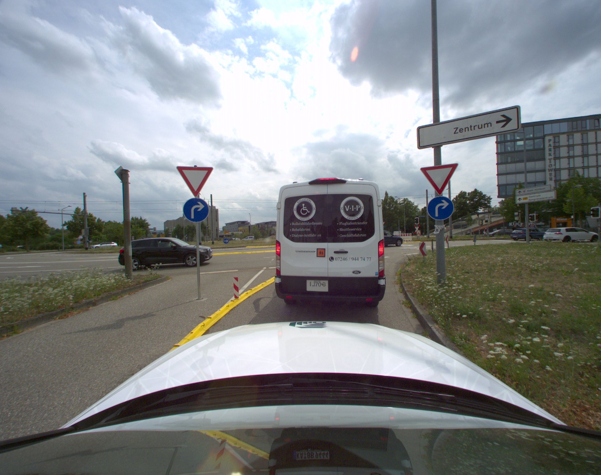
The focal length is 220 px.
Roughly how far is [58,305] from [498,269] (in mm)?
11702

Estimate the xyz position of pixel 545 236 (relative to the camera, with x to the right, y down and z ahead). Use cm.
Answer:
(2411, 7, 2251)

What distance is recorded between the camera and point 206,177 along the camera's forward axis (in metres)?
5.52

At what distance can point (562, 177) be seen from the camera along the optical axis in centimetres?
5795

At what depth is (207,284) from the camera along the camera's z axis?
7.00 metres

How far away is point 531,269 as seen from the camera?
716 cm

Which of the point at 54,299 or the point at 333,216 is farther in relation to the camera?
the point at 54,299

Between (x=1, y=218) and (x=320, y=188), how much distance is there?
80250mm

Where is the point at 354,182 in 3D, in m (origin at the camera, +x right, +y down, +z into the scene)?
(0.89, -0.94, 4.02)

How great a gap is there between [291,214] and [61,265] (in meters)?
18.2

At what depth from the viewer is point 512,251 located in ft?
42.8

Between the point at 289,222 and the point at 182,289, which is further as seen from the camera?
the point at 182,289

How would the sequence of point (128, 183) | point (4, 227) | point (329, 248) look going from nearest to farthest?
point (329, 248) < point (128, 183) < point (4, 227)

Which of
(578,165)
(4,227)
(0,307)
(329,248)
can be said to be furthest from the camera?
(578,165)

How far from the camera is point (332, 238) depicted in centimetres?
393

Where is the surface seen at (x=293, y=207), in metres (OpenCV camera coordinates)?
(-0.22, -0.54, 4.23)

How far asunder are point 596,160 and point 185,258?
9352cm

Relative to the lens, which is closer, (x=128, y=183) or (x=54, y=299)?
(x=54, y=299)

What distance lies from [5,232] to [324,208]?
256ft

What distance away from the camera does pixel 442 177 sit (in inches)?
220

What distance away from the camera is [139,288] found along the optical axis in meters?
6.51

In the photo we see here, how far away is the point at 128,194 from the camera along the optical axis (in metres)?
7.61

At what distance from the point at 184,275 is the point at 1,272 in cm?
1174
